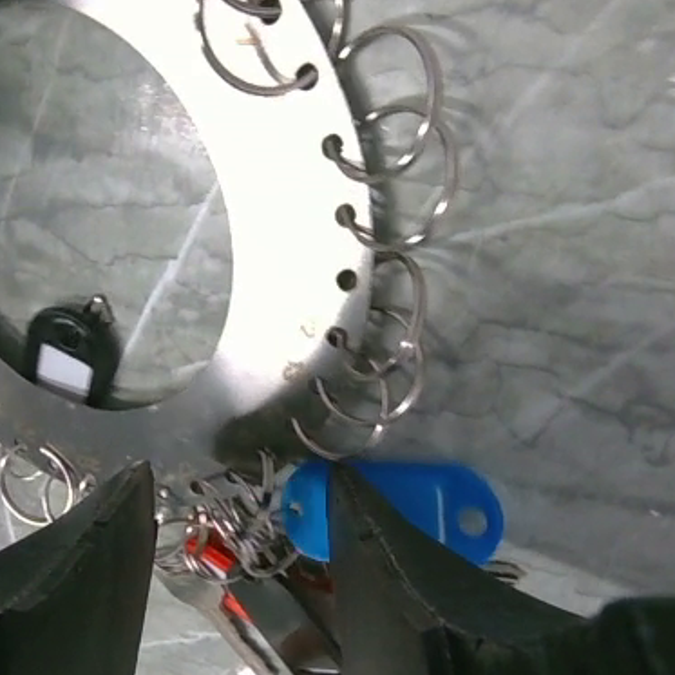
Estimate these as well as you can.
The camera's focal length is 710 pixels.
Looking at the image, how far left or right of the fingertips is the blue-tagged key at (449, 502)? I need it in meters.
0.041 right
